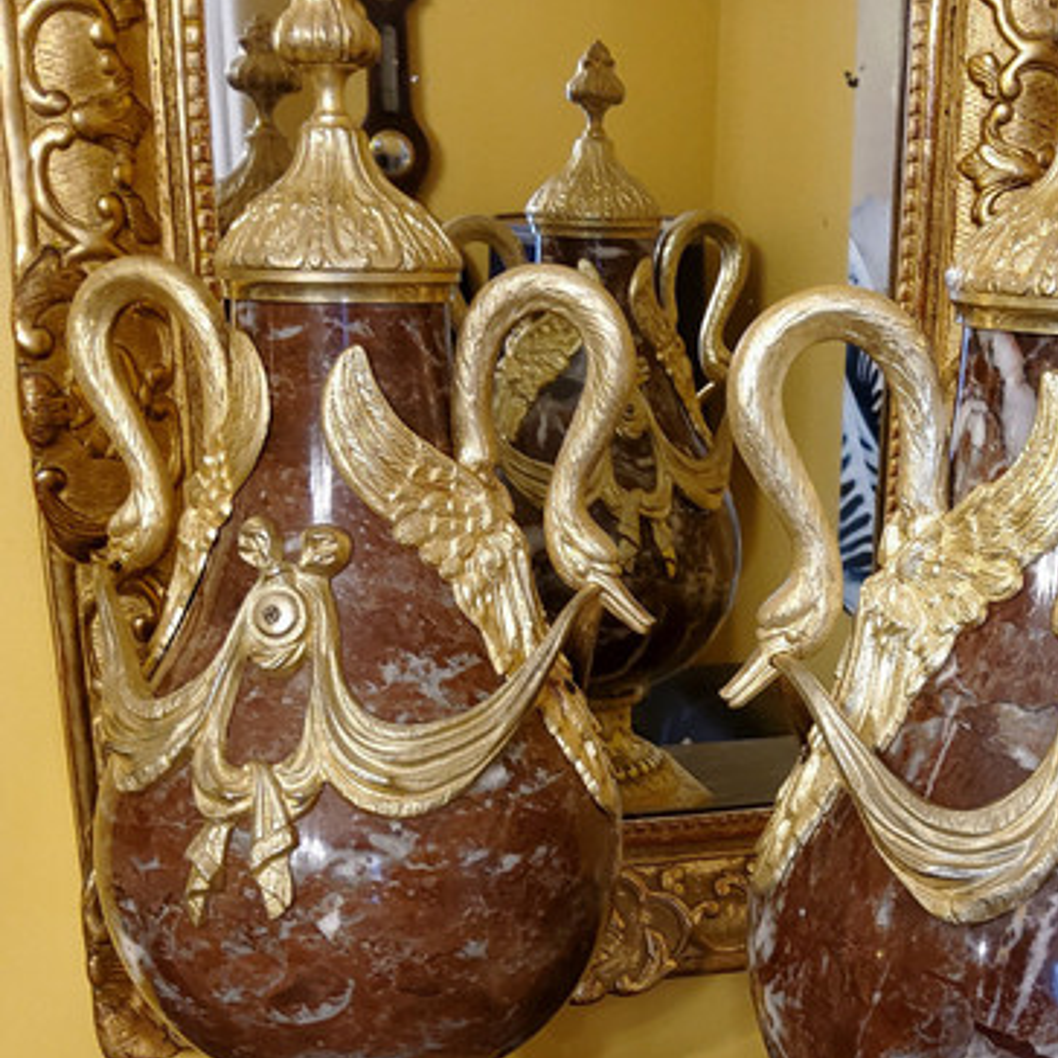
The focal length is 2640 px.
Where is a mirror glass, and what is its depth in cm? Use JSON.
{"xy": [693, 140], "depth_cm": 99.4}
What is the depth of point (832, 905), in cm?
80.3
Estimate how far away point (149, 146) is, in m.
0.93
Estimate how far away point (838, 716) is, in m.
0.80
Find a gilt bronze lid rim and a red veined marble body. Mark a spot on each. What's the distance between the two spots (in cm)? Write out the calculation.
Gilt bronze lid rim: pixel (338, 286), depth ~ 83.2 cm
Red veined marble body: pixel (1012, 983), depth ~ 76.9 cm
Difference in the image plane ~ 29.8 cm
Depth difference = 83.2 - 76.9 = 6.3 cm
Total distance = sqrt(difference in the image plane**2 + depth difference**2) = sqrt(29.8**2 + 6.3**2) = 30.5 cm
